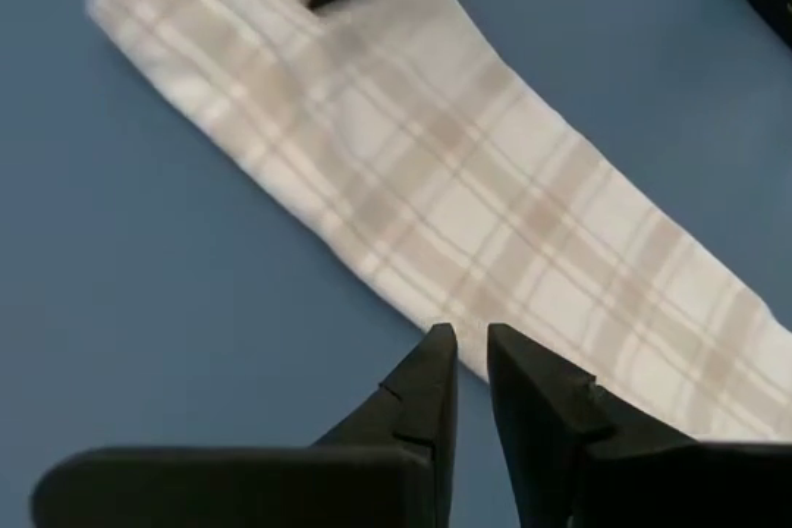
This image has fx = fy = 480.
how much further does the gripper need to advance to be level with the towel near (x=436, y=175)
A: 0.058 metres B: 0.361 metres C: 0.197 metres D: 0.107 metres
C
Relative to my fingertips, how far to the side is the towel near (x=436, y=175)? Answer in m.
0.004 metres to the left
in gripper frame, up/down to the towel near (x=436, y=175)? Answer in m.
0.010 metres up
